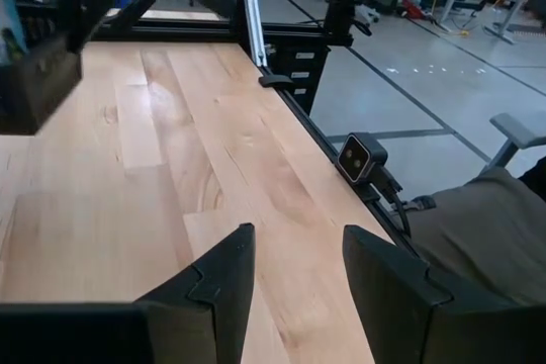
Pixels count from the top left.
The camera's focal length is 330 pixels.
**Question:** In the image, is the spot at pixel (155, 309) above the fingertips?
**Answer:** No.

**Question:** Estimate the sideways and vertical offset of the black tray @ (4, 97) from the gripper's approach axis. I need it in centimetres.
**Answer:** It's 16.5cm left and 3.9cm up in the gripper's frame.

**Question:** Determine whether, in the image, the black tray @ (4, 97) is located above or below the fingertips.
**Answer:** The black tray @ (4, 97) appears above the fingertips in the image.

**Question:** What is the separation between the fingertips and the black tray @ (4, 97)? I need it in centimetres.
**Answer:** The gap is 19.5cm.

